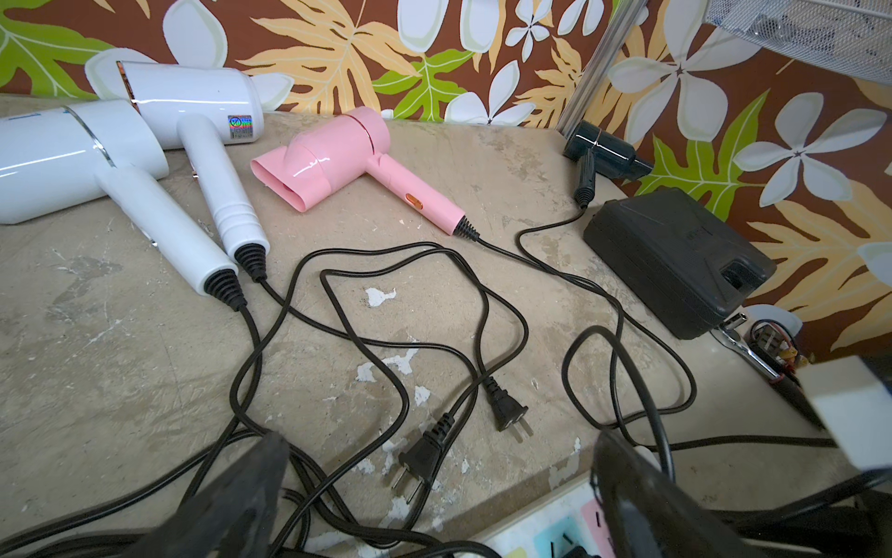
Tell me the gap between the fingertips and the loose plug near column 423, row 455. Answer: about 14.0 centimetres
